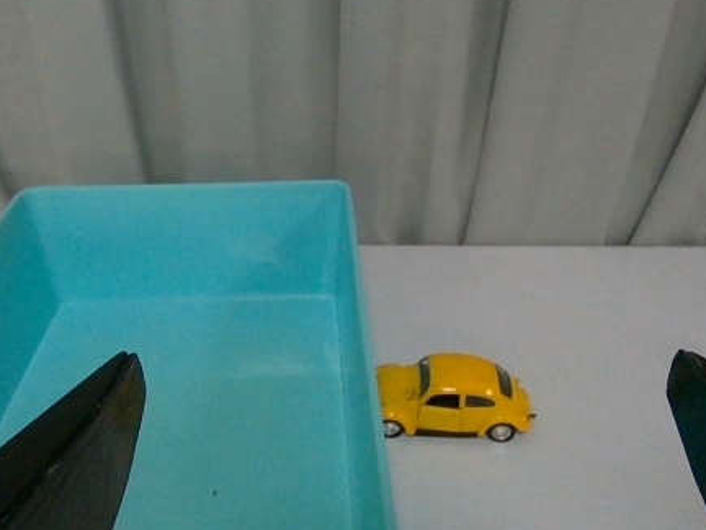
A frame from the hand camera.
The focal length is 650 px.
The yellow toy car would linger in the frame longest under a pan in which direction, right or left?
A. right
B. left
A. right
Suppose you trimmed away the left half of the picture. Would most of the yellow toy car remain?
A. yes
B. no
A. yes
